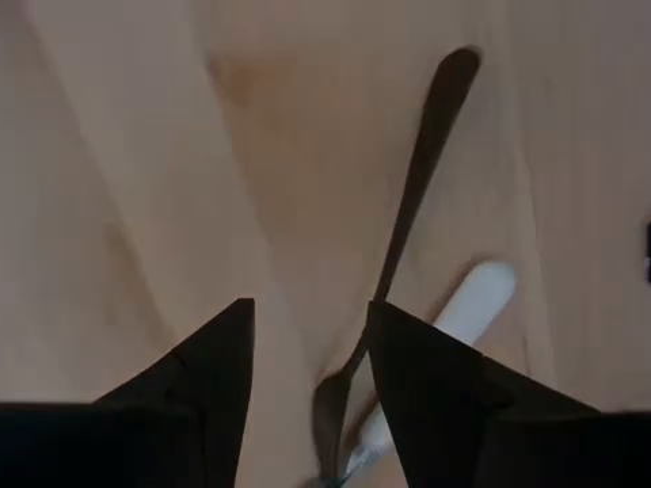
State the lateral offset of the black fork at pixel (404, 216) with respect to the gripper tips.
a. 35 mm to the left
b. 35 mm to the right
b
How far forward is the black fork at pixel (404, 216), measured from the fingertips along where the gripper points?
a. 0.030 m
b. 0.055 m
b
